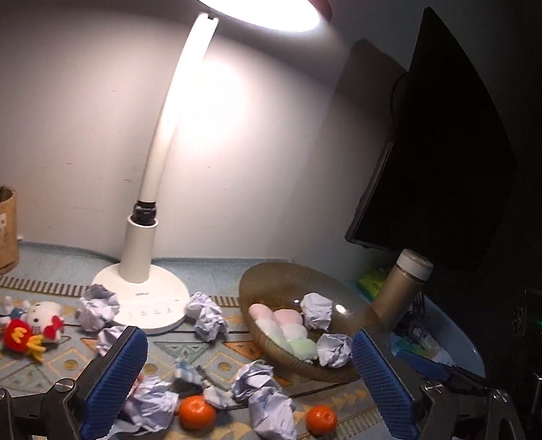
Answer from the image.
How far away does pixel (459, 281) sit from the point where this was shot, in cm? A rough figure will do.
Approximately 58 centimetres.

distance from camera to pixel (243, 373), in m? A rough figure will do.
0.28 metres.

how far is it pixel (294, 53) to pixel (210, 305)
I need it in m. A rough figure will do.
Close to 0.44 metres.

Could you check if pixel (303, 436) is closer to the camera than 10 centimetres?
no

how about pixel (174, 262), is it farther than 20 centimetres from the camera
yes

